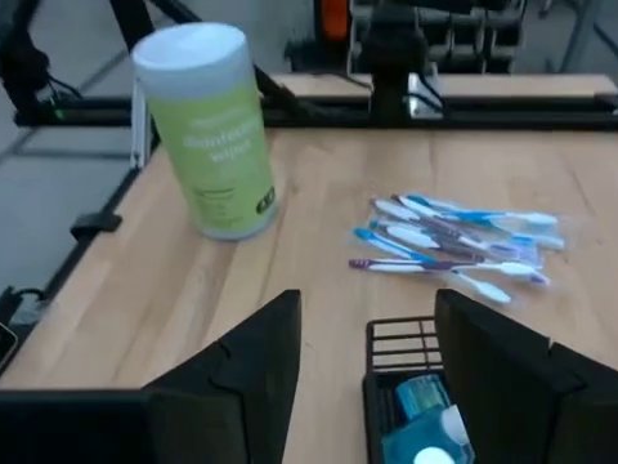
the point at (14,61) distance to camera: 67cm
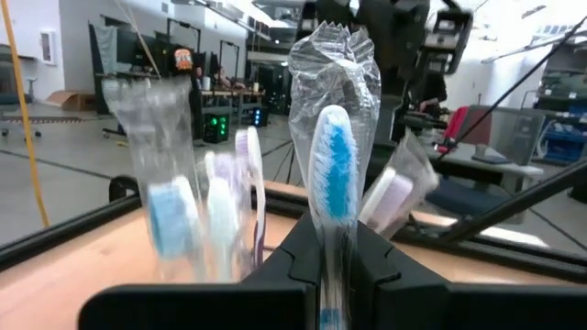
the point at (11,157) distance to camera: 297cm
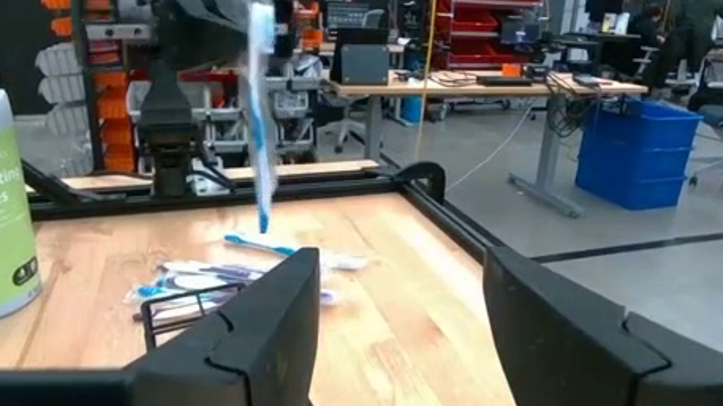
the point at (253,112) distance to camera: 38cm
